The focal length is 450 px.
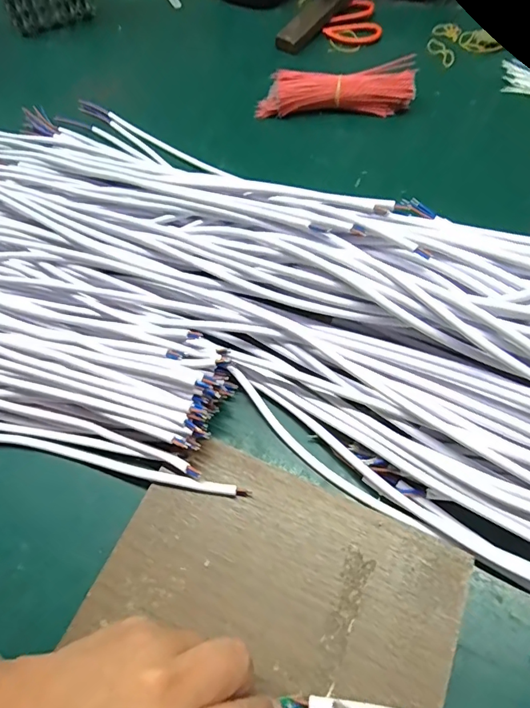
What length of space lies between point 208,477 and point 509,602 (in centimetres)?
19.4

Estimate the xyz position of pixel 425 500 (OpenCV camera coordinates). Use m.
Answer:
(0.102, 0.093, 0.285)

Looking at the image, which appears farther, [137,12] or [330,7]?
[137,12]

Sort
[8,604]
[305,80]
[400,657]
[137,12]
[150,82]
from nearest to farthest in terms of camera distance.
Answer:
[400,657]
[8,604]
[305,80]
[150,82]
[137,12]

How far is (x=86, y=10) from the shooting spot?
0.61 meters

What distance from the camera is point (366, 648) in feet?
0.81

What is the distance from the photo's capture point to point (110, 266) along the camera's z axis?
0.37 meters

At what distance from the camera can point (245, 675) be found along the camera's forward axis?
0.682ft

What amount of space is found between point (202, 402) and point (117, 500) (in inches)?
3.30

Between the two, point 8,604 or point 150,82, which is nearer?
point 8,604

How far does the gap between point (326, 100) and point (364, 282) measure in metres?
0.29

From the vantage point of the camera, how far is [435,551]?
0.27m

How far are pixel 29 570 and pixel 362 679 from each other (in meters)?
0.21

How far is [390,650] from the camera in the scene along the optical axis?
0.25 meters

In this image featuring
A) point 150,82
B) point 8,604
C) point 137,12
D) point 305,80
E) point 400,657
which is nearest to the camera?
point 400,657

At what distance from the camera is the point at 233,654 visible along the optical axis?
208 mm

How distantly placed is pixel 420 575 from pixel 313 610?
66 millimetres

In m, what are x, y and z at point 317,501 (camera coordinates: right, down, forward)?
(0.033, 0.094, 0.287)

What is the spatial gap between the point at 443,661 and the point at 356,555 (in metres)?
0.07

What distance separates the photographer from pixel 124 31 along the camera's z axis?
58.8cm

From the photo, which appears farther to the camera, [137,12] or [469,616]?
[137,12]

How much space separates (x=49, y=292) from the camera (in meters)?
0.37

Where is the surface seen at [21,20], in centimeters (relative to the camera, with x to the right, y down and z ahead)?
(-31.1, -42.7, 57.6)
